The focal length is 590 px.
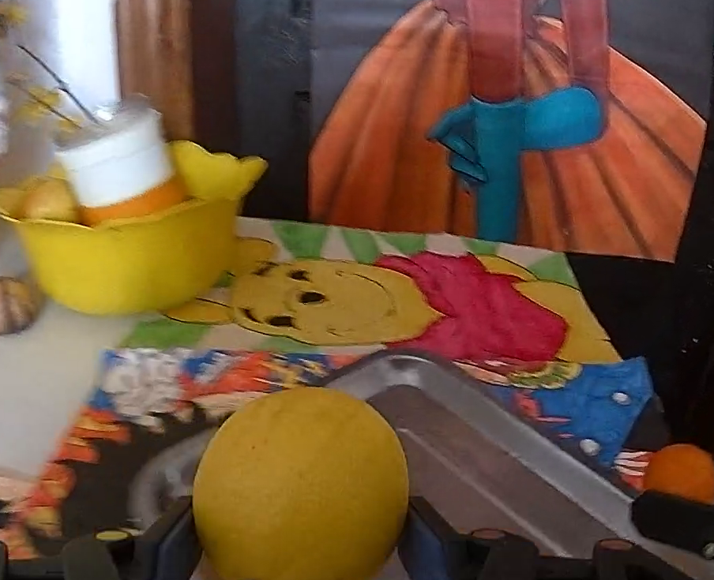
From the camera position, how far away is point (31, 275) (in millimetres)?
451

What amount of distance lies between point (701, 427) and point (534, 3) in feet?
2.57

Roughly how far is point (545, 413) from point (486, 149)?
52.9 cm

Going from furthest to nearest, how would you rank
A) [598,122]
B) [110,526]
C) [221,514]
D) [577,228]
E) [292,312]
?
[577,228]
[598,122]
[292,312]
[110,526]
[221,514]

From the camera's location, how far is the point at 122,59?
516 millimetres

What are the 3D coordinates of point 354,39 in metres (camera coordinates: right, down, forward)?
(0.002, -0.331, 0.722)

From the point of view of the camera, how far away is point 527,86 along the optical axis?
29.52 inches

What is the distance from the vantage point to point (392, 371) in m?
0.36

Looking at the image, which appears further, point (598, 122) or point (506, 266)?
point (598, 122)

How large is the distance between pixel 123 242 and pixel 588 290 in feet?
2.44

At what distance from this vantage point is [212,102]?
0.67m

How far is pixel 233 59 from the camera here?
2.371 ft

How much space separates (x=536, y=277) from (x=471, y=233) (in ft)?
1.03

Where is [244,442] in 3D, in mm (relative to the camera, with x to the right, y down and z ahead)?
(-25, 34, 126)

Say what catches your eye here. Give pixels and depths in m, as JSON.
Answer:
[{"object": "metal tray", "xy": [493, 451], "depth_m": 0.310}, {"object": "white-capped bottle", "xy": [122, 166], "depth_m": 0.390}, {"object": "large yellow fruit", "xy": [299, 499], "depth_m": 0.116}, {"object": "yellow bowl", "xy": [129, 261], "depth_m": 0.389}, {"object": "striped nut-like fruit", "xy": [3, 307], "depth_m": 0.391}]

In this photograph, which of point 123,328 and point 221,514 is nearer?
point 221,514

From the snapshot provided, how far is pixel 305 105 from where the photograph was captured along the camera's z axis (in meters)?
0.76

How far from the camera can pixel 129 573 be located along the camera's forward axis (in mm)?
91
